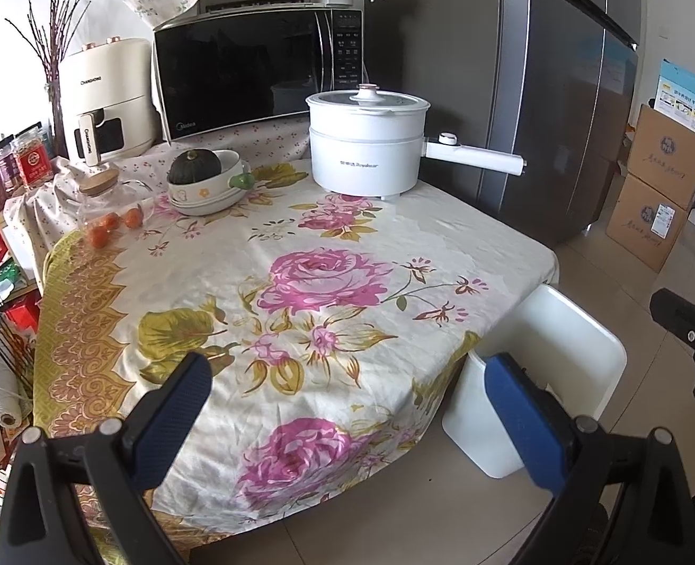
### How far back from the lens is pixel [344, 437]? Roughly is fine.
29 cm

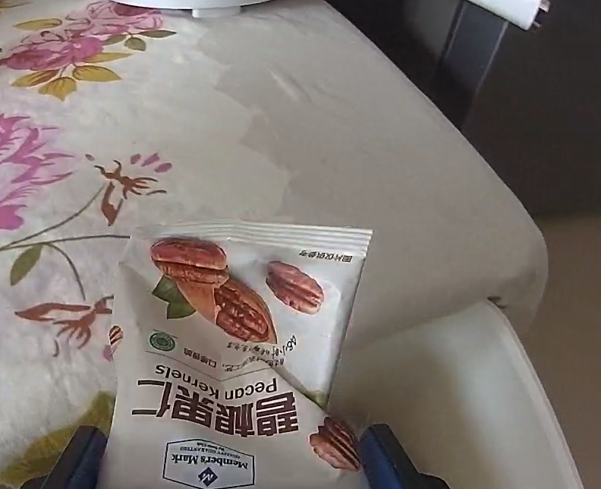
### How far back from the lens is pixel [221, 205]? Roughly is fine.
25 cm

